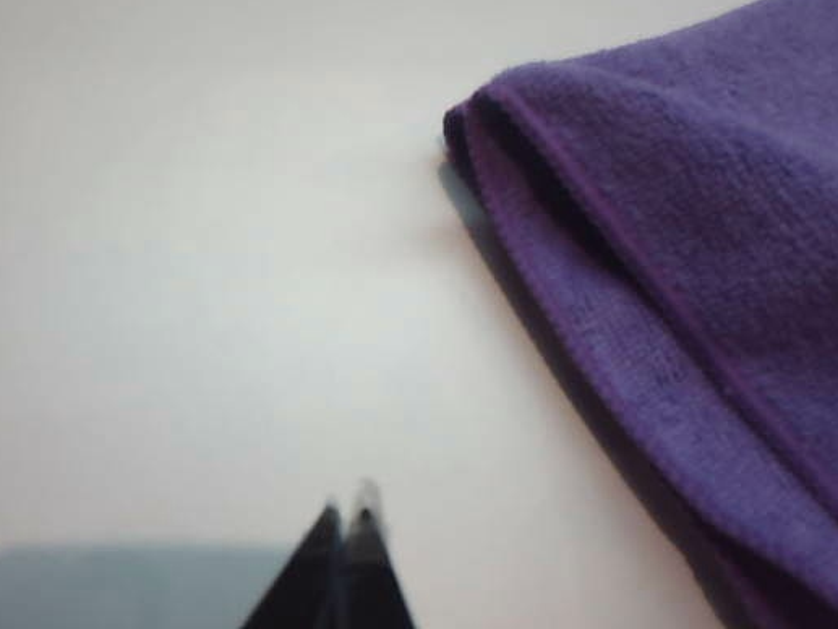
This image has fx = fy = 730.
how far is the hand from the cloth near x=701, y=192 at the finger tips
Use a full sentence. The gap between the jaw tips and the cloth near x=701, y=192 is about 10 centimeters.
